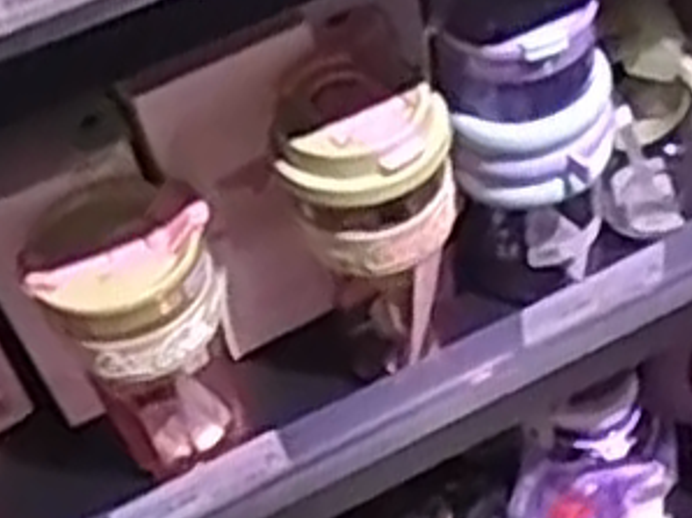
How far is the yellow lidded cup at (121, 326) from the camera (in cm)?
75.8
